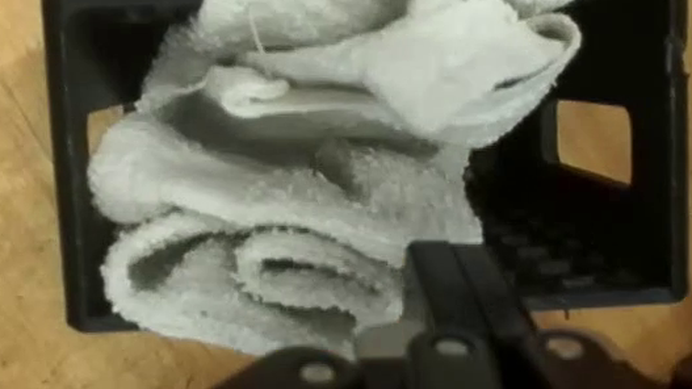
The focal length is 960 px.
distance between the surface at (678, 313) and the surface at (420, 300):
23.3cm
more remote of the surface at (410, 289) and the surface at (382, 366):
The surface at (410, 289)
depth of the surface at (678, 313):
35.4cm
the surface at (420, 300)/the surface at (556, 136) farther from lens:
The surface at (556, 136)
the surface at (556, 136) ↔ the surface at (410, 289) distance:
16.9cm
